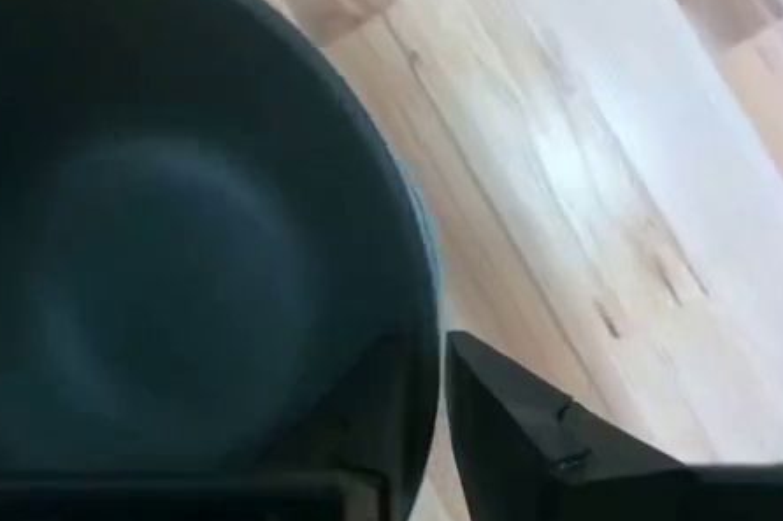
the black bowl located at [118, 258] from gripper fingertips	87 mm
